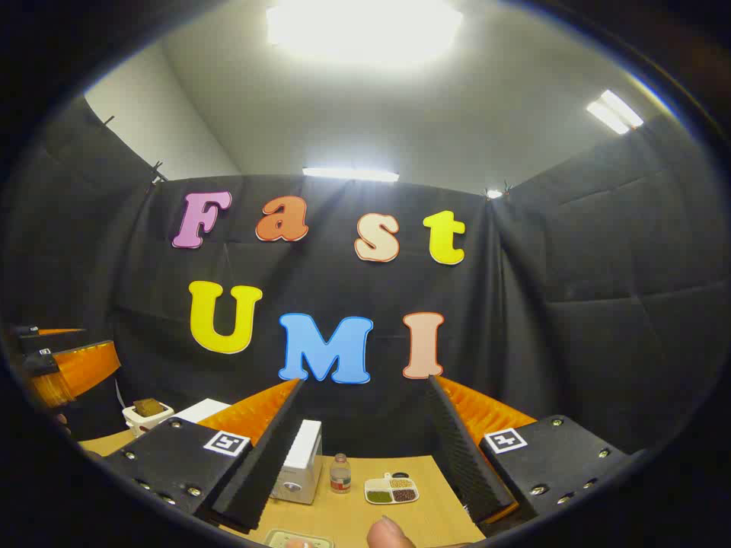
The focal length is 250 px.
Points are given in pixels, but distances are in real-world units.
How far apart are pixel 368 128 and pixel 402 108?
16.45 inches

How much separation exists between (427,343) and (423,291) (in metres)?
0.23

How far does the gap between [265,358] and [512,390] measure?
0.89 m

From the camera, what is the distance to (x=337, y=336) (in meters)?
0.81

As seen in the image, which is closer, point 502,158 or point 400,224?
point 400,224

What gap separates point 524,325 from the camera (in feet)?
2.44

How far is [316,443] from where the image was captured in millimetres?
493

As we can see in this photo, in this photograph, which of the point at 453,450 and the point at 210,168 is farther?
the point at 210,168

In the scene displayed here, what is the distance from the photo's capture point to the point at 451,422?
0.09 m

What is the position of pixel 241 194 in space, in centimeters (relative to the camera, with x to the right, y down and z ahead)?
(-56.4, -41.6, 95.4)

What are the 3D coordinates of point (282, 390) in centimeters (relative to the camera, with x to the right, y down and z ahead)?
(-4.9, 7.8, 12.3)

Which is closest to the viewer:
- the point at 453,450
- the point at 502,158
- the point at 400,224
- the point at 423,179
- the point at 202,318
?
the point at 453,450

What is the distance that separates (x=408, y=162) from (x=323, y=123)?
1.03m

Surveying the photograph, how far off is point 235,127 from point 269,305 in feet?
7.61

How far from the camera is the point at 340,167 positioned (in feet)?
8.48

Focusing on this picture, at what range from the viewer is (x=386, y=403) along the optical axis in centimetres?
74.1

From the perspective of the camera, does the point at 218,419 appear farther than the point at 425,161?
No

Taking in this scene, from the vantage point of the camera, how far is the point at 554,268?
68.5cm

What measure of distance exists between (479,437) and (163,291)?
1127 millimetres

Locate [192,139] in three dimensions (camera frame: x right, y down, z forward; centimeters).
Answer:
(-174.0, -155.7, 160.1)

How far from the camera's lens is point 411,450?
0.67 metres

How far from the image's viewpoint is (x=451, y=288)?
0.92m

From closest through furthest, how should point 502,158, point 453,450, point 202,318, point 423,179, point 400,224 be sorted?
point 453,450, point 202,318, point 400,224, point 502,158, point 423,179
